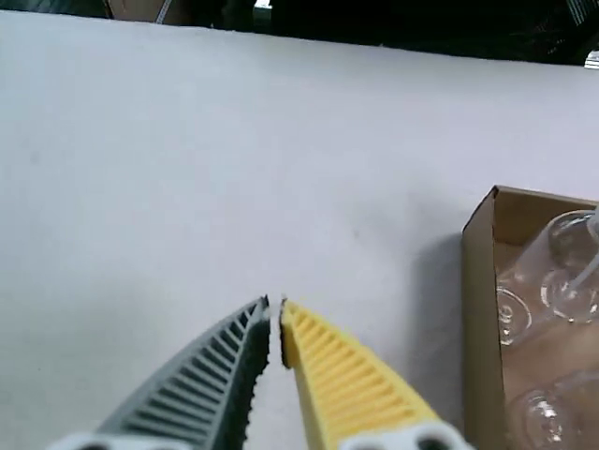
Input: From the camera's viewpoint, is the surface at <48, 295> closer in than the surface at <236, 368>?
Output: Nope.
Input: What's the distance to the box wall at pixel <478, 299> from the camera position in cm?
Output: 23.7 cm.
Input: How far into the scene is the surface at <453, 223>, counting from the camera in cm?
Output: 29.6 cm.
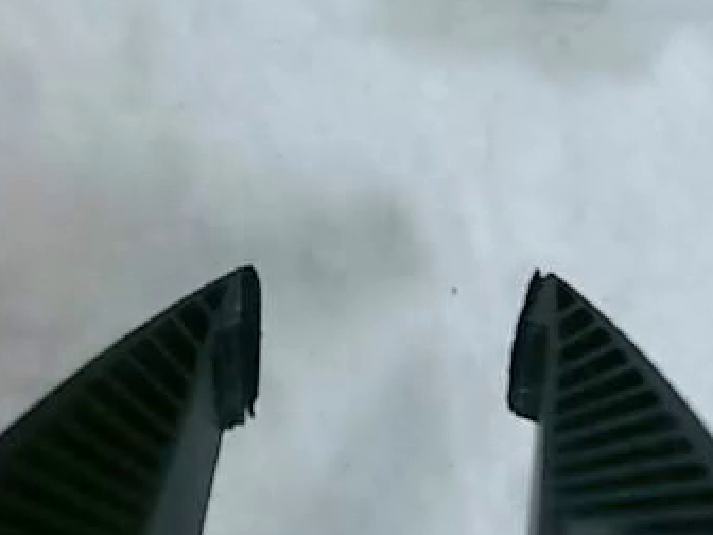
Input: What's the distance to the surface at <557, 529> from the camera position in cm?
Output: 8.9 cm.
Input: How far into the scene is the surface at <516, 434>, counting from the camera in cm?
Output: 15.2 cm.
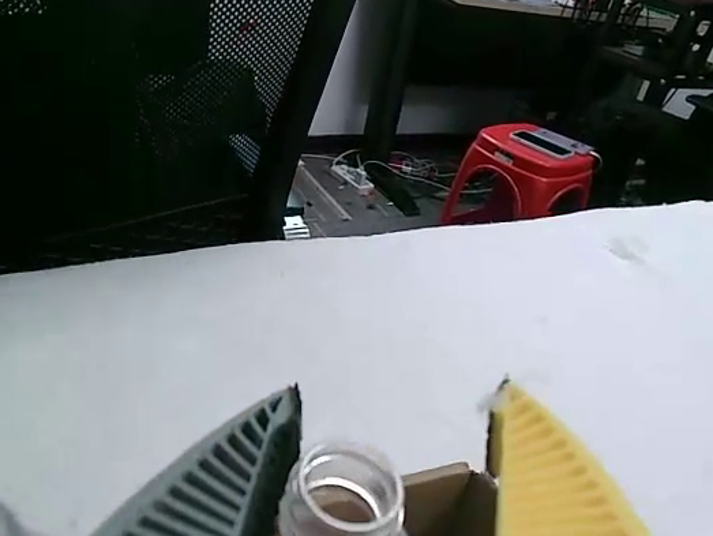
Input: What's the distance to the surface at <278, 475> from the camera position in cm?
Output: 10.5 cm.
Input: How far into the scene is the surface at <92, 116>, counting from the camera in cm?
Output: 40.3 cm.
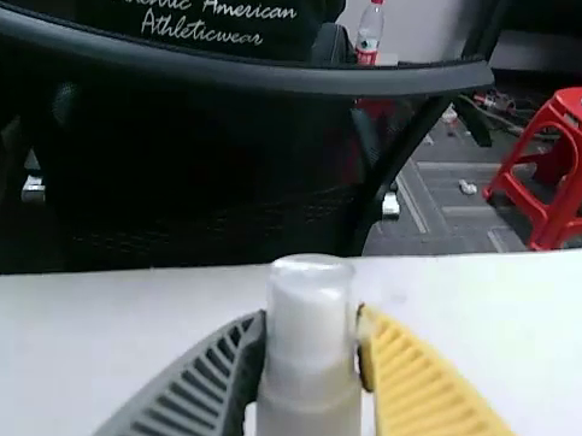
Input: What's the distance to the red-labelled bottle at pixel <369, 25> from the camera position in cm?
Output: 139.8 cm.
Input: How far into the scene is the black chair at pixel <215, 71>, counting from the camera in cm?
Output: 42.9 cm.
